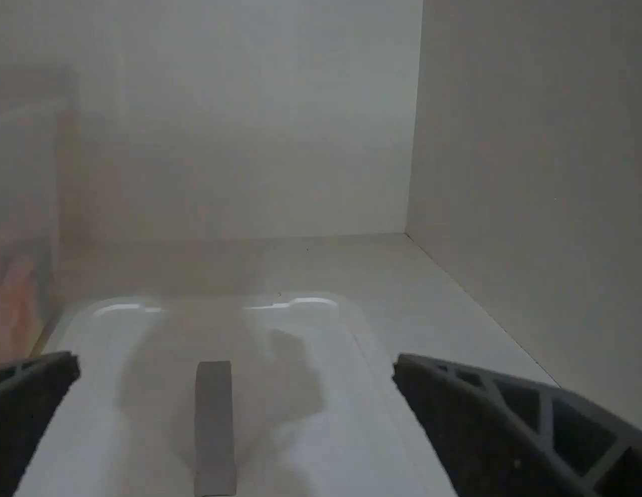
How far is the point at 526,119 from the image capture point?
18.15 inches

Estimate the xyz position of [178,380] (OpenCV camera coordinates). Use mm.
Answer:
(-114, 110, 391)

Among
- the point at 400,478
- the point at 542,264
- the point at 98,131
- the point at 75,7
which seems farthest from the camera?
the point at 98,131

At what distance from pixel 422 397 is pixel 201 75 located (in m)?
0.62

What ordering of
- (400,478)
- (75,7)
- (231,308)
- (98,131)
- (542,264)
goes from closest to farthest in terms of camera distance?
(400,478) → (542,264) → (231,308) → (75,7) → (98,131)

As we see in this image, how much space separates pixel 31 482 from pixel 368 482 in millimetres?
214

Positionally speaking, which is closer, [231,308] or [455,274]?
[231,308]

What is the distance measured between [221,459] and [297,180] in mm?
468

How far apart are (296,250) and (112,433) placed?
0.41 metres

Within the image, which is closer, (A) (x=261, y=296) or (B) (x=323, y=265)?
(A) (x=261, y=296)

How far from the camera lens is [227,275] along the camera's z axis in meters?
0.61

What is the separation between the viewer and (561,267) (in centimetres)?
42.9

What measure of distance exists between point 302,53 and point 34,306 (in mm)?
464

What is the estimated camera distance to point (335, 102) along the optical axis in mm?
683

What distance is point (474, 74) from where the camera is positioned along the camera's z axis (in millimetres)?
543

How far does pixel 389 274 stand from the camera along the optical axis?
63.5 centimetres

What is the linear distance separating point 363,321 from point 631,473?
43.0 cm

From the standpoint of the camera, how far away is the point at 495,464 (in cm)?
8.1

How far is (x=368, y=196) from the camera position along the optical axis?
2.451ft

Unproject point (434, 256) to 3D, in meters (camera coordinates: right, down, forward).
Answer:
(0.154, 0.011, 0.678)

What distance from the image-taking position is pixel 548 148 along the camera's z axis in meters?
0.43

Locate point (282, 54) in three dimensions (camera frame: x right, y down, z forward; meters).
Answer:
(-0.047, -0.263, 0.642)

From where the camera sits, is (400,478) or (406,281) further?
(406,281)
